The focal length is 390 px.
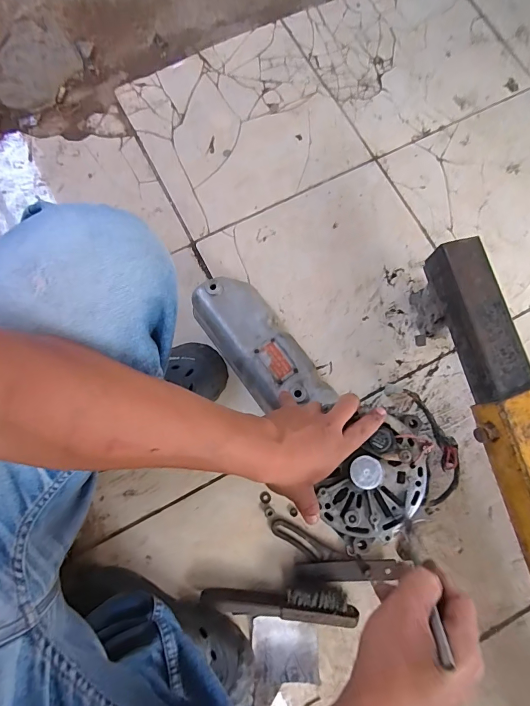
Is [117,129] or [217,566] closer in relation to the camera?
[217,566]

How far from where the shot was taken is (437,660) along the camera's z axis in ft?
0.84

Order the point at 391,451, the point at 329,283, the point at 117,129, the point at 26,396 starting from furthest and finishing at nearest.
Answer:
the point at 117,129 > the point at 329,283 > the point at 391,451 > the point at 26,396

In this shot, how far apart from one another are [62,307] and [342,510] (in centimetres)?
33.7

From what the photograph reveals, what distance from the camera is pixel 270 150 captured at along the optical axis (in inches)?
30.68

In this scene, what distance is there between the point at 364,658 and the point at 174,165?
0.83m

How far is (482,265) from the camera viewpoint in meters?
0.56

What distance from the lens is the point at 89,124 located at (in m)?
0.80

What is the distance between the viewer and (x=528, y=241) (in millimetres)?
735

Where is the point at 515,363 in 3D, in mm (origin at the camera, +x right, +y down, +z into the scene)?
(340, 15, 523)

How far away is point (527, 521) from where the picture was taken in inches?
19.89

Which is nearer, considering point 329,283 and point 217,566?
point 217,566

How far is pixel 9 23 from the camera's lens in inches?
32.42

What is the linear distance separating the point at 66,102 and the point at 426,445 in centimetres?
93.7

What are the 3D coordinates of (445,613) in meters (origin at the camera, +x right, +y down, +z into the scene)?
(0.135, 0.194, 0.288)

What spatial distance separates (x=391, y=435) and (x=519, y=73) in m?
0.88

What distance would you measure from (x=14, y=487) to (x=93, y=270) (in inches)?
7.78

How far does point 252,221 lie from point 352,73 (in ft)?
1.34

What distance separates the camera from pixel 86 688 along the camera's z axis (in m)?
0.30

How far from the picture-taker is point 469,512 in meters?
0.63

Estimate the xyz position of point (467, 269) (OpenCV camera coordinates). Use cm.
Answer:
(28.7, -11.9, 54.9)

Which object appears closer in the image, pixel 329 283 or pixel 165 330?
pixel 165 330

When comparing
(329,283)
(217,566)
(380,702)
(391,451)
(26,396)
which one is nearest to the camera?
(26,396)
